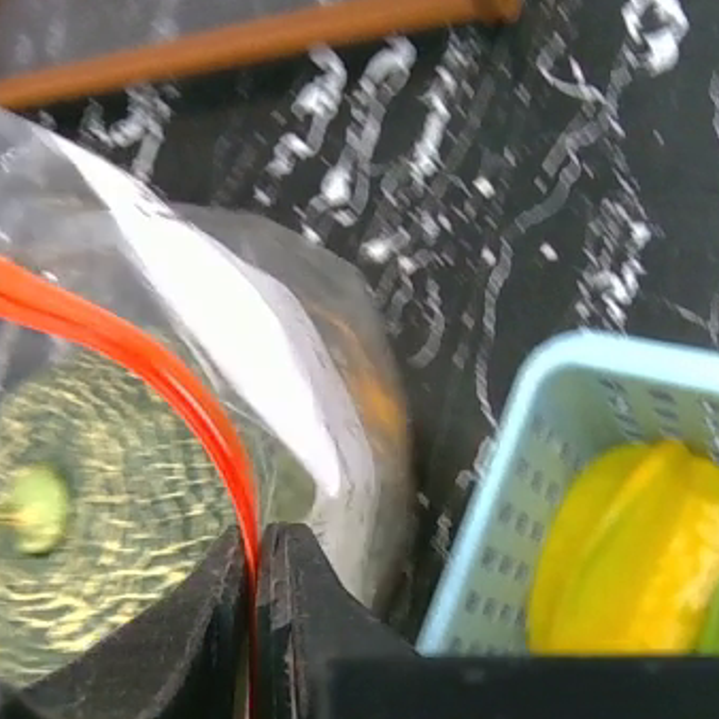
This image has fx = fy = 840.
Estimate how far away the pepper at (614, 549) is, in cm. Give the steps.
True size ≈ 5.1 cm
Opposite edges: (553, 520), (708, 596)
Apparent size = √((708 - 553)² + (596 - 520)²) = 173 px
Depth = focal length × true size / apparent size = 840 × 5.1 / 173 = 24.8 cm
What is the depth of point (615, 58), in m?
0.36
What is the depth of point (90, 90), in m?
0.53
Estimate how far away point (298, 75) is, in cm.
46.0
